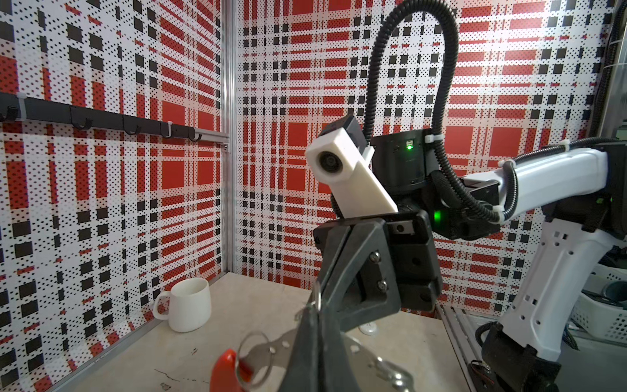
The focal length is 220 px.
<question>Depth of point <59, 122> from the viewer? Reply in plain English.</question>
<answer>351 mm, roughly.</answer>
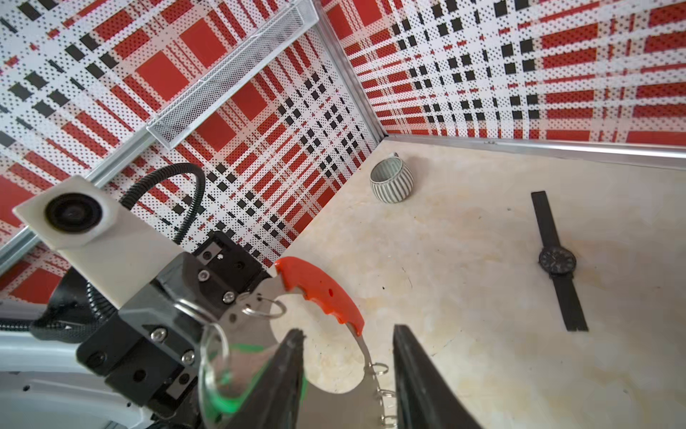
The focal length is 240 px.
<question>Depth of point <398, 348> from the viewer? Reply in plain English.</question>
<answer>86 mm, roughly.</answer>
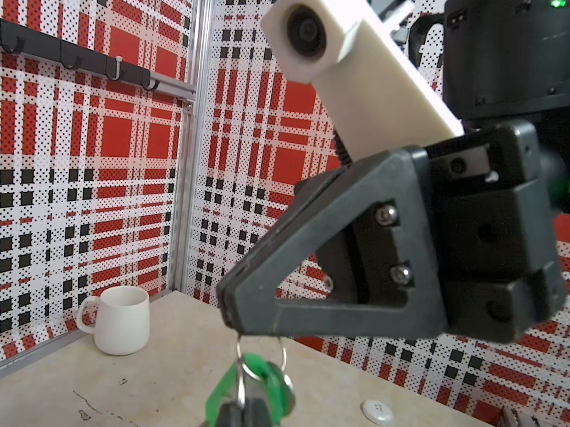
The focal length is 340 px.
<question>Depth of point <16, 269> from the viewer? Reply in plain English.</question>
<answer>502 mm, roughly.</answer>
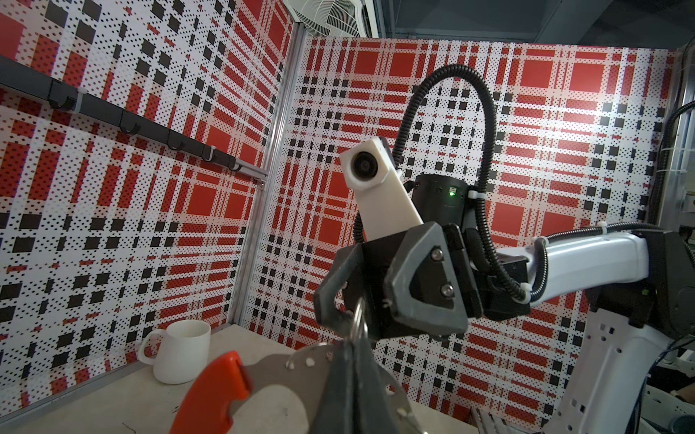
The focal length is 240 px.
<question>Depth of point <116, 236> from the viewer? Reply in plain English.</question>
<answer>473 mm, roughly.</answer>
